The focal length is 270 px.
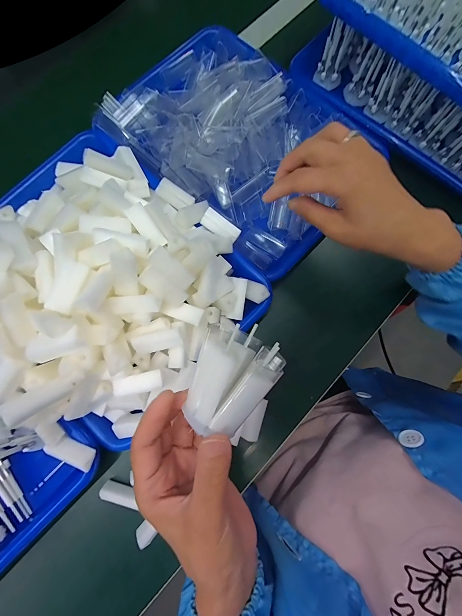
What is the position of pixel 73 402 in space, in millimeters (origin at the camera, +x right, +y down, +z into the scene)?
(-140, 85, 238)

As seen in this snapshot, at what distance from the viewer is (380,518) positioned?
0.21 m

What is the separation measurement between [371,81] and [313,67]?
8.3 centimetres

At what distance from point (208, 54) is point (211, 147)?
0.15 metres

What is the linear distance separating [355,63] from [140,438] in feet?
1.78

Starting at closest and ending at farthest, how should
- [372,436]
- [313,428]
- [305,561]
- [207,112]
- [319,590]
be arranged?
[319,590] → [305,561] → [372,436] → [207,112] → [313,428]

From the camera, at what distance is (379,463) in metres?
0.25

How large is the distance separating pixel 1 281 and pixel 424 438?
0.39 metres

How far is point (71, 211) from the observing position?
0.865 ft

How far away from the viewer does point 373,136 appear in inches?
13.94

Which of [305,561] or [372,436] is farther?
[372,436]

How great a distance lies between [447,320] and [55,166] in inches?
19.68

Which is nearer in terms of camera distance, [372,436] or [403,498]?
[403,498]

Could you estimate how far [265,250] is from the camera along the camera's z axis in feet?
1.11

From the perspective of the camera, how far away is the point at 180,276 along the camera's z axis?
0.821 ft

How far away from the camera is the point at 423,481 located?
216 mm

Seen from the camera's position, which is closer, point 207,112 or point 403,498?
point 403,498

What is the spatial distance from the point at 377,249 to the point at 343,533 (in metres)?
0.23

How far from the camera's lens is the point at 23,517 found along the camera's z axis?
265 mm

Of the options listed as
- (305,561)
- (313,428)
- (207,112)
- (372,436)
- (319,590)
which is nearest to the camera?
(319,590)

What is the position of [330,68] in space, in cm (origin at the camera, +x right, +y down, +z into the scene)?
(13.9, -33.3, 37.4)

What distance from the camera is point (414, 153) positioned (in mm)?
344

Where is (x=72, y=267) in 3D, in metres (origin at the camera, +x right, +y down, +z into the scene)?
(-0.135, -0.034, 0.228)
